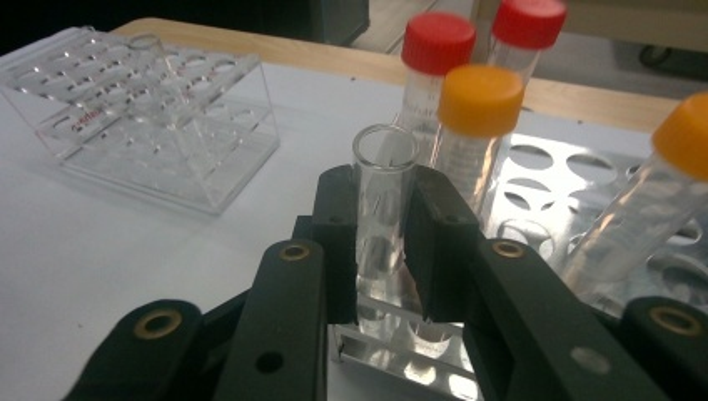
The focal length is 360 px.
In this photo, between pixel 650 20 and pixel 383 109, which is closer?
pixel 383 109

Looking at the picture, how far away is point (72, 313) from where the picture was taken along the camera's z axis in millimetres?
193

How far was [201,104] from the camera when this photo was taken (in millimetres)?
200

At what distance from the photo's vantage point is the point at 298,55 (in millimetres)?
440

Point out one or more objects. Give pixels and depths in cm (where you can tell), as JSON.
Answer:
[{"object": "metal rack", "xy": [535, 179], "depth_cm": 14.4}, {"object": "uncapped glass tube", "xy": [383, 214]}]

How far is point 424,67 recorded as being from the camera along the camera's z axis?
0.108m

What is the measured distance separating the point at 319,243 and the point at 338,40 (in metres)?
1.820

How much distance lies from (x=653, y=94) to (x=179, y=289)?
2073 millimetres

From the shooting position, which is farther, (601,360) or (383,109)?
(383,109)

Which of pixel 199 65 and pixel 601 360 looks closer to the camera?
pixel 601 360

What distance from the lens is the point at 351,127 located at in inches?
11.78

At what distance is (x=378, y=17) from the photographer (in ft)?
7.428

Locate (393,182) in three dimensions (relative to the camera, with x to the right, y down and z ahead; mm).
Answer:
(9, -4, 86)

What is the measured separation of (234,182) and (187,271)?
6.9 cm

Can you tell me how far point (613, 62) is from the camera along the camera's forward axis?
1.828 metres

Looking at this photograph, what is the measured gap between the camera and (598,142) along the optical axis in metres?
0.274

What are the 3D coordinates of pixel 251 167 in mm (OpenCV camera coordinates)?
(-73, -23, 259)
